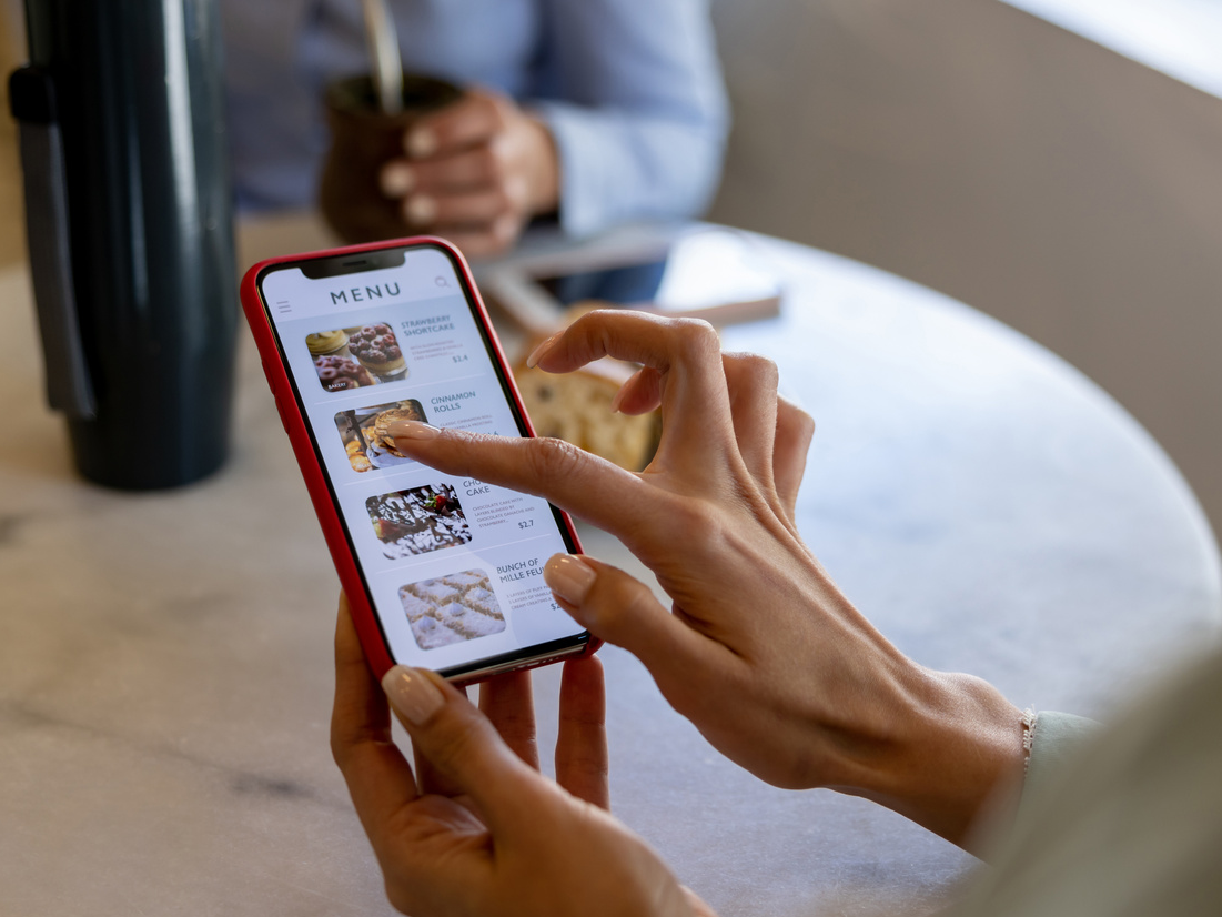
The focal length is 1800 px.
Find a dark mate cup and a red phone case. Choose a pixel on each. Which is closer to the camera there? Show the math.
Dark mate cup: at (371, 153), depth ~ 88.2 cm
Red phone case: at (315, 464), depth ~ 57.1 cm
Compare the depths: 57.1 < 88.2
Answer: red phone case
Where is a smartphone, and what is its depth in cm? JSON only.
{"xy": [396, 503], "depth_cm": 57.7}
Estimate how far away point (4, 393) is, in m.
0.810
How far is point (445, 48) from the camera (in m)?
1.144
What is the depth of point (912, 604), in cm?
69.5
